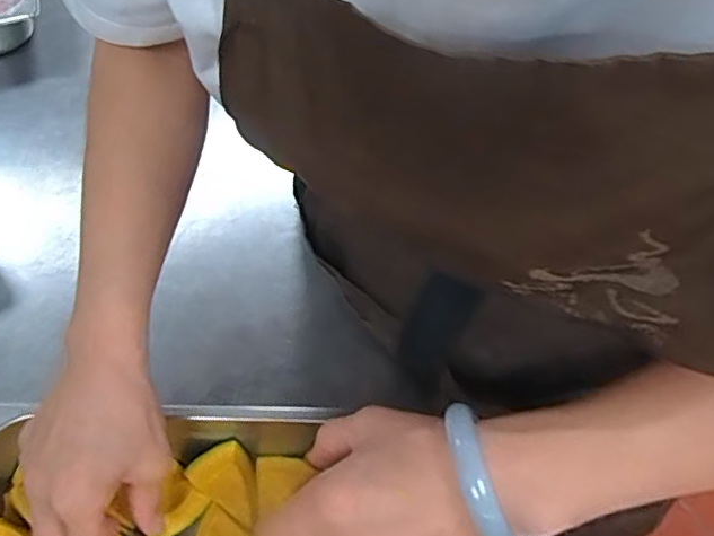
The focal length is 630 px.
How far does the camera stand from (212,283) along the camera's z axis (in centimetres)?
53.4

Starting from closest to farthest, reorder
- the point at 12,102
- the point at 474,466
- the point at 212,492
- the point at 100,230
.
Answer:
1. the point at 474,466
2. the point at 100,230
3. the point at 212,492
4. the point at 12,102

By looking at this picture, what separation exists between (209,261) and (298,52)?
331 millimetres

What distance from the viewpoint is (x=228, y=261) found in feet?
1.81

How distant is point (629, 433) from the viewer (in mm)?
307

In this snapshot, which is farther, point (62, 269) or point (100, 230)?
point (62, 269)

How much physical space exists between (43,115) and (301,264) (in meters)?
0.37

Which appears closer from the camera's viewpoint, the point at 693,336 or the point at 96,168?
the point at 693,336

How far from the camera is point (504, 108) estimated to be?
0.21 meters

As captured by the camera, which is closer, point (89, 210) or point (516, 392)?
point (89, 210)

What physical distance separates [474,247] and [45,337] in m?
0.39

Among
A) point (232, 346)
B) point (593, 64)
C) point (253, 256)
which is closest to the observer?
point (593, 64)

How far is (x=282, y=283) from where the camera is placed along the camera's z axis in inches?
21.64

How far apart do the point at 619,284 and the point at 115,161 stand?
0.27 metres

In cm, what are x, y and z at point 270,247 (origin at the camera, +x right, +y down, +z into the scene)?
(-8.1, -1.9, 56.7)

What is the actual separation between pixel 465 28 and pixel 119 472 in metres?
0.28

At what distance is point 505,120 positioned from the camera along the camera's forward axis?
8.46 inches

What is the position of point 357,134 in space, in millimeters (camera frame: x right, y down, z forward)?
(-1, -54, 255)

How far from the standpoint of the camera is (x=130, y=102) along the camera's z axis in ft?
1.17

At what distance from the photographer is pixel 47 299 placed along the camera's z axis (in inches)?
20.47

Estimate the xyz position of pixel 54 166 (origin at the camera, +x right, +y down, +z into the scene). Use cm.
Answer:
(-32.6, -10.9, 62.0)

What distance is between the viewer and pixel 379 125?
244 mm

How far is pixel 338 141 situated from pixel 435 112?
0.172 ft
